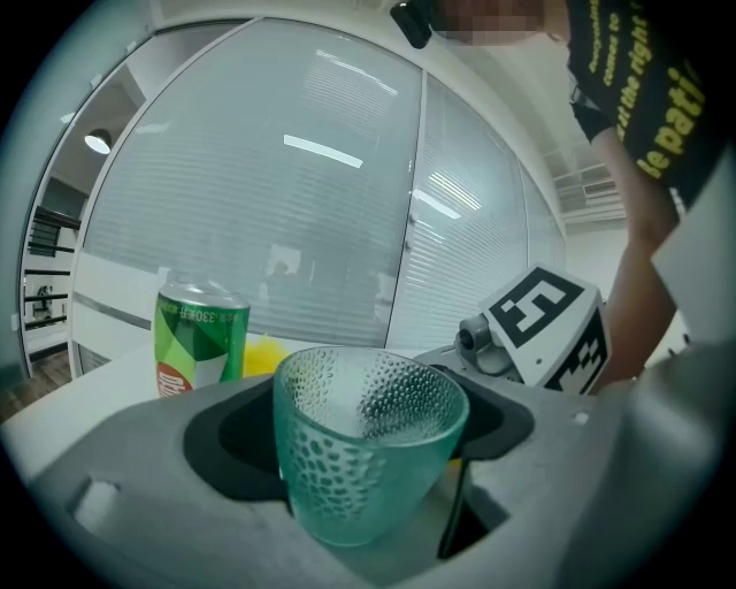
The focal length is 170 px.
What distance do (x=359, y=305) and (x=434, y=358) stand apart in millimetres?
375

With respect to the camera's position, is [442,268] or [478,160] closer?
[442,268]

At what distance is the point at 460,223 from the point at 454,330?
475 millimetres

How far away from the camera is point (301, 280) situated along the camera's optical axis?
44.9 cm

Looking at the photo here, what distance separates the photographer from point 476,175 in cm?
76.6

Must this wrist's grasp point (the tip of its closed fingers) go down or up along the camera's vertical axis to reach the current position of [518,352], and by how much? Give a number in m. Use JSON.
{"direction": "up", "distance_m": 0.018}

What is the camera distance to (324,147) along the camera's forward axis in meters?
0.447

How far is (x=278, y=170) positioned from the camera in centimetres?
40.0

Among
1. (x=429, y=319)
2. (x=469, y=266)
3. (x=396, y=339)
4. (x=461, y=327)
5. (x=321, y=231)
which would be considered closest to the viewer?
(x=461, y=327)

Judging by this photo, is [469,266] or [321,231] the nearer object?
[321,231]

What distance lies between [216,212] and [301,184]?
0.245m

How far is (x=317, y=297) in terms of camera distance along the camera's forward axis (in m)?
0.468

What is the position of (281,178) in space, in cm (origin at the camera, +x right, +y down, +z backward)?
(-25.1, -31.5, -40.5)

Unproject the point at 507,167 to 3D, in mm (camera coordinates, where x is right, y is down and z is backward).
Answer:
(1075, -969, -965)

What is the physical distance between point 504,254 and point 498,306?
103.5cm

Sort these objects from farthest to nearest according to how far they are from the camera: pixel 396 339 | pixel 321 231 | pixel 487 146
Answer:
pixel 487 146 → pixel 396 339 → pixel 321 231

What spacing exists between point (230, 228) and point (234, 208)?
0.054 meters

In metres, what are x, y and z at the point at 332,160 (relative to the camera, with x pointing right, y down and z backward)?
(-0.117, -0.410, -0.461)

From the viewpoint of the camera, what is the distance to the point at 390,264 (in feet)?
1.819

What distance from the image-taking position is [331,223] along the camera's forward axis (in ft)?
1.552

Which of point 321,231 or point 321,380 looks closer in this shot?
point 321,380

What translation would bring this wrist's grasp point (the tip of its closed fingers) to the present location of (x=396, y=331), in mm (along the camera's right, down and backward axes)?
(77, 82, -446)

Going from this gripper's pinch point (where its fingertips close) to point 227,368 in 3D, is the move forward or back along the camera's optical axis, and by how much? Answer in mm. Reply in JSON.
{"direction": "back", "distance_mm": 27}

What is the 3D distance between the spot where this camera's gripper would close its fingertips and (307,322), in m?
0.395

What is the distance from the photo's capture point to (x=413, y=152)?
0.582m

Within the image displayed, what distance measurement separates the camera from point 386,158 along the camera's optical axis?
0.536 meters

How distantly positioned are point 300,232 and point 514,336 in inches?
19.17
